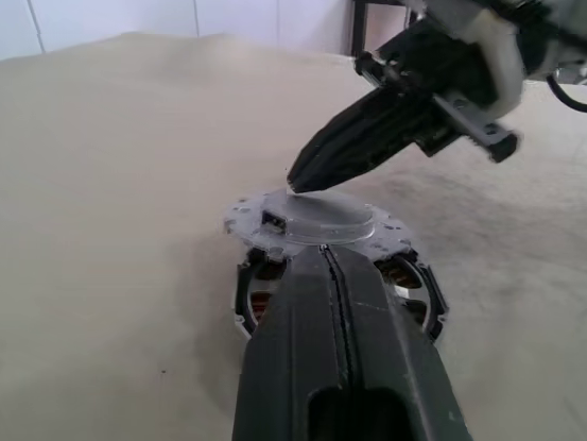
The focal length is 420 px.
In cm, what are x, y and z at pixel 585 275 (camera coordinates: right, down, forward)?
(13.9, 2.6, 19.9)

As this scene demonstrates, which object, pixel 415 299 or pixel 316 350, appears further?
pixel 415 299

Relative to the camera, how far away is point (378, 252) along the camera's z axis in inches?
6.34

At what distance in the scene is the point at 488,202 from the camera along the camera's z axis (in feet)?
0.800

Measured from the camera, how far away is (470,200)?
0.242m

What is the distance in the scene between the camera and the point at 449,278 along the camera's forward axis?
192 mm

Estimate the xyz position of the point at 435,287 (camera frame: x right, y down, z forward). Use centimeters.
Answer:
(5.1, 2.4, 15.1)

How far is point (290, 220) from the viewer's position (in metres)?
0.168

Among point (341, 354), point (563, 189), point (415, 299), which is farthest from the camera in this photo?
point (563, 189)

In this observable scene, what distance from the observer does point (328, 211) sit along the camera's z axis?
17.4 centimetres

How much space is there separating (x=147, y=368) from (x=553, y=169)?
0.957 ft

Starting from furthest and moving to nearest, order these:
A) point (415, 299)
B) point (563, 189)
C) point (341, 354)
1. point (563, 189)
2. point (415, 299)
3. point (341, 354)

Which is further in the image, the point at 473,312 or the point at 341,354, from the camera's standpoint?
the point at 473,312

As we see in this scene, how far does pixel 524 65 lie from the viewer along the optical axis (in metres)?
0.191

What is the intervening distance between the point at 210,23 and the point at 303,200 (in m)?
0.783

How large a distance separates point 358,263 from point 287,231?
8.8 centimetres

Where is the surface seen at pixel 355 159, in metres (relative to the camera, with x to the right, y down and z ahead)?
(0.029, -0.029, 0.200)

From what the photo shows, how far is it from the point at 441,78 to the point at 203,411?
0.541 feet

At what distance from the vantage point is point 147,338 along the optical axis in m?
0.161

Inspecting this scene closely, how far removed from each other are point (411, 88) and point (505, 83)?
0.041 m

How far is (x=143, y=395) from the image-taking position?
0.459 ft

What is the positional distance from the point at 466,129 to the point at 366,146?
44mm

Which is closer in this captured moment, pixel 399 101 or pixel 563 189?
pixel 399 101
